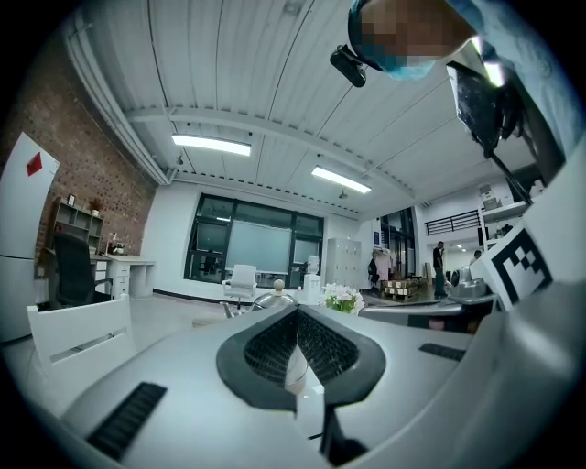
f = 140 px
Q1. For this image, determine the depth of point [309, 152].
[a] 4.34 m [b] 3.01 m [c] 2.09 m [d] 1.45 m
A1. [c] 2.09 m

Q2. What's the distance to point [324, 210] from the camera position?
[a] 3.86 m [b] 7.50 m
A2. [a] 3.86 m

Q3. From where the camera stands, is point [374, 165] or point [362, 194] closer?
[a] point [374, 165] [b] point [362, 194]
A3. [a] point [374, 165]

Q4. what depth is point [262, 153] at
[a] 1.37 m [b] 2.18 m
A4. [b] 2.18 m

